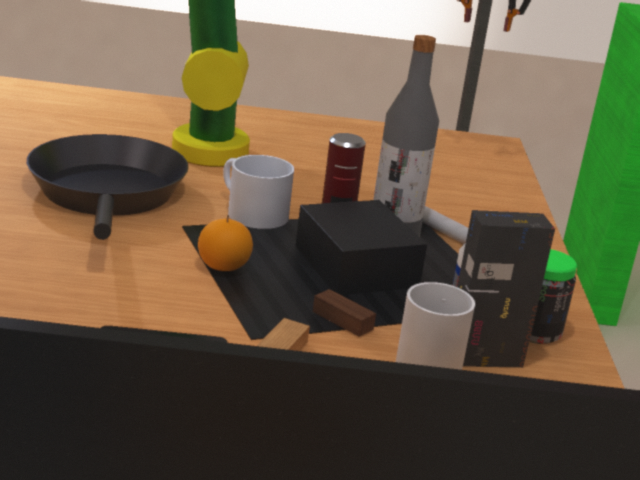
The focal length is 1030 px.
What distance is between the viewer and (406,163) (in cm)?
144.8

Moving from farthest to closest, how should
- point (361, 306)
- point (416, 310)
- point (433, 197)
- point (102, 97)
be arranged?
point (102, 97) → point (433, 197) → point (361, 306) → point (416, 310)

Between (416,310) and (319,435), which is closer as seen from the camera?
(319,435)

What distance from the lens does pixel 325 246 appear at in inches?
53.94

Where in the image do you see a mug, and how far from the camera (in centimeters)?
(433,329), 111.0 centimeters

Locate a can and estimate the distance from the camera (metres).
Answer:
(343,168), 1.497 metres

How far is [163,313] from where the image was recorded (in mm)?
1262

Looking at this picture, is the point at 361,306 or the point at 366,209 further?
the point at 366,209

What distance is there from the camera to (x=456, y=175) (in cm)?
180.2

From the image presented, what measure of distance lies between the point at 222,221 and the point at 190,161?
0.37 meters

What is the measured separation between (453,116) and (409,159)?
3.32 meters

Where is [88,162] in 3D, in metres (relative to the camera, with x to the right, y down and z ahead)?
(-0.369, -0.123, 1.649)

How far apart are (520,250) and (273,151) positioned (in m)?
0.73

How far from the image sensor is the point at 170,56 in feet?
16.57

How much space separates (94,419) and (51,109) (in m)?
1.02

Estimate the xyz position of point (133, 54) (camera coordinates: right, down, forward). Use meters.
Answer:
(-0.903, -0.898, 5.011)

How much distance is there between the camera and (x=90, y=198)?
146.3 cm

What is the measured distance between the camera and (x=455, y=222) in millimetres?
1551

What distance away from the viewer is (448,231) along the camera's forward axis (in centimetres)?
154.9
